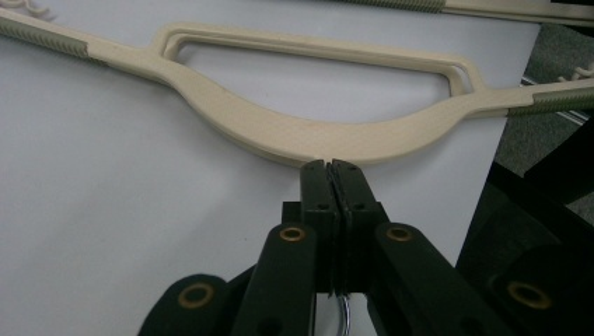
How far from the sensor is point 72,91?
0.450ft

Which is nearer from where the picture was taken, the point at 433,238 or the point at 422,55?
the point at 433,238

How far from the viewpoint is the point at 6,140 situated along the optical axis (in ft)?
0.41

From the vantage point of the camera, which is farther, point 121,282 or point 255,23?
point 255,23

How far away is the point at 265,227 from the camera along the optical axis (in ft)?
0.40

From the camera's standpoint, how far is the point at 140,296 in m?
0.11

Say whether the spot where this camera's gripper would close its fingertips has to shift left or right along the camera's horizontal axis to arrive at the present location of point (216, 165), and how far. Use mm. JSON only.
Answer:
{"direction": "left", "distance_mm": 44}

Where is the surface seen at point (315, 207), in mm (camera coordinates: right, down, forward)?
(5, 10, 78)

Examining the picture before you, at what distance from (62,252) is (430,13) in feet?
0.73

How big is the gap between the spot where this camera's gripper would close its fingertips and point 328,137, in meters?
0.02

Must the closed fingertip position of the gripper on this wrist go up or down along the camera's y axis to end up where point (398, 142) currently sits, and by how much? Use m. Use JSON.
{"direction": "up", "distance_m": 0.019}

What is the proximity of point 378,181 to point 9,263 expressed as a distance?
0.14m

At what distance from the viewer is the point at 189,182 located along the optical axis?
126mm

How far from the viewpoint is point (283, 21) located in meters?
0.17

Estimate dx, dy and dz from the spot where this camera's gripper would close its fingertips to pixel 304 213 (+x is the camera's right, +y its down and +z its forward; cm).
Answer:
(-0.8, 0.4, -3.6)

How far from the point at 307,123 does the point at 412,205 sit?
59mm

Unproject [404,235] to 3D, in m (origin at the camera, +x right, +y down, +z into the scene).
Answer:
(0.025, 0.016, 0.071)

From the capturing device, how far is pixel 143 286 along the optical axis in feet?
0.36

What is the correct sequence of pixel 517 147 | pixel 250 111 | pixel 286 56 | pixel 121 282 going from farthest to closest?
pixel 517 147
pixel 286 56
pixel 250 111
pixel 121 282

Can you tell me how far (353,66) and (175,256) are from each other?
0.12 meters

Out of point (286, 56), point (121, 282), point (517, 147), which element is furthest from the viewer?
point (517, 147)

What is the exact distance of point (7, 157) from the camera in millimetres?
122

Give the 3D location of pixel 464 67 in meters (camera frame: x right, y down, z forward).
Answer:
(0.089, -0.054, 0.162)

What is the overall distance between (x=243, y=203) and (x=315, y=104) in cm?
6.0

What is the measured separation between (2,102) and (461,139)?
210mm

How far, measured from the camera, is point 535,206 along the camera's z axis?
0.973ft

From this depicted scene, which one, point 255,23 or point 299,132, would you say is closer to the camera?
point 299,132
